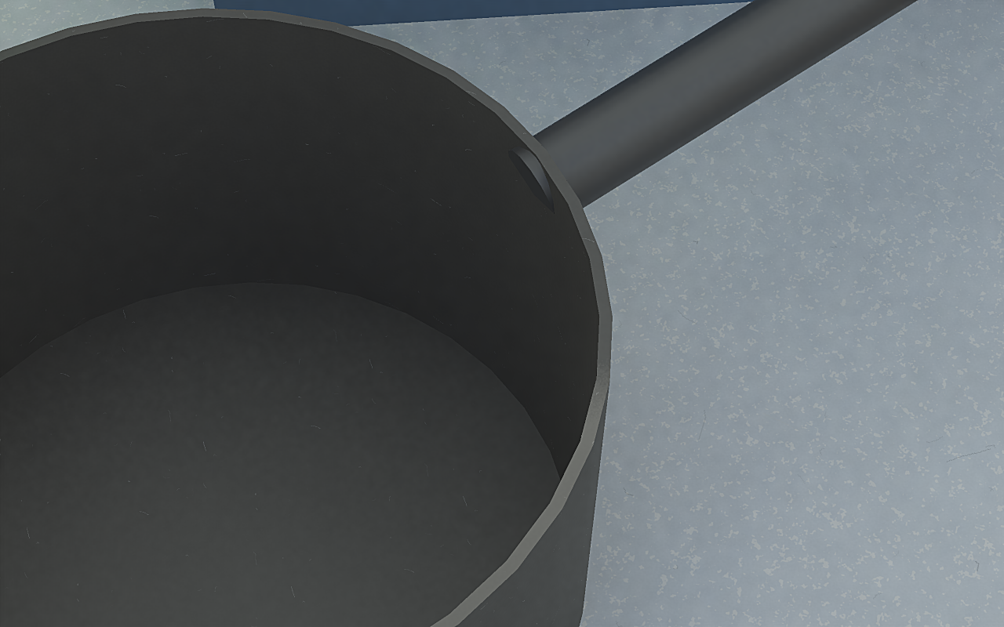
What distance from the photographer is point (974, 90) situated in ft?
2.094

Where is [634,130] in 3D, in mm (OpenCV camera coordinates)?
(32, -45, 476)

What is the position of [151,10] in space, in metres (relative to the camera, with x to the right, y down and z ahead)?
(-0.119, -0.103, 0.662)

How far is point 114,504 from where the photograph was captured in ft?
1.790

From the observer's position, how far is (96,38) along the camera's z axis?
50.1 cm

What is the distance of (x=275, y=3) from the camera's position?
64.5 cm

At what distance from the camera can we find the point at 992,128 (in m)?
0.628

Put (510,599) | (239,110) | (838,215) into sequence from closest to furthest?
(510,599)
(239,110)
(838,215)

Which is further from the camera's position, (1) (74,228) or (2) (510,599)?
(1) (74,228)

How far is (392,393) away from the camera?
1.858ft

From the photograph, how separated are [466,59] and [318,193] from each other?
11.5 centimetres

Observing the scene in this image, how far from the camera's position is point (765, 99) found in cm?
63.7

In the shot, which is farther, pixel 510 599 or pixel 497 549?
pixel 497 549

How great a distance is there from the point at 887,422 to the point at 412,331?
0.463 feet

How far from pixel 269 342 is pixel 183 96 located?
87mm

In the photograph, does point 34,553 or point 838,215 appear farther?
point 838,215

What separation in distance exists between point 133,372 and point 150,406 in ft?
0.044

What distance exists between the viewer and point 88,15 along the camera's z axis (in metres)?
0.661

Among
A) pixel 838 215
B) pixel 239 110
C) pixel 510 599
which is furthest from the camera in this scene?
pixel 838 215

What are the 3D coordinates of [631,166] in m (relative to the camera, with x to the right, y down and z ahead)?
(0.032, -0.036, 0.480)

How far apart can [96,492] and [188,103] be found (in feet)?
0.371

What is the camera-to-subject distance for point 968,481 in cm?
55.3
